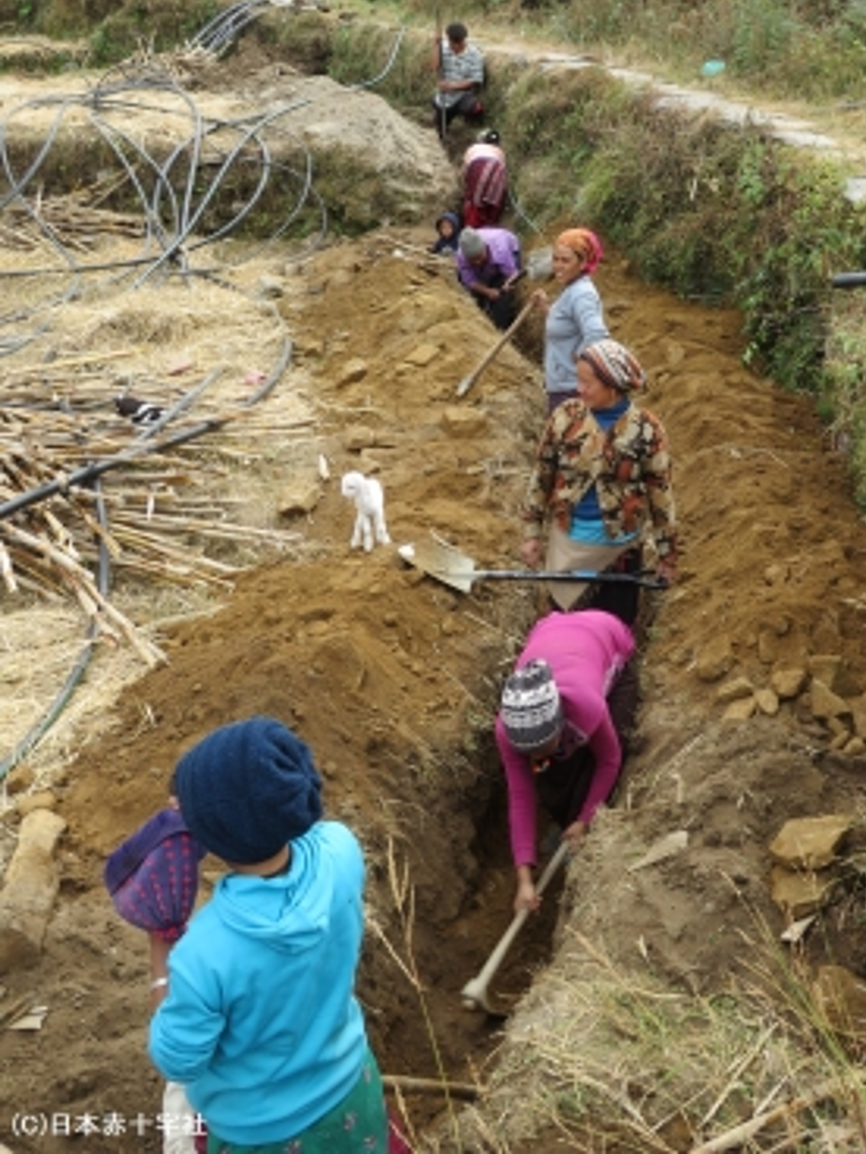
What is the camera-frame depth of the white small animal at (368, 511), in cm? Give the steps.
Edge pixels: (355, 471), (369, 552)
Real span across the view ≈ 34.7 cm
Apparent span = √((369 - 355)² + (552 - 471)²) = 82 px
Focal length ≈ 1190 px
Depth = focal length · real span / apparent span = 1190 · 34.7 / 82 = 503.6 cm
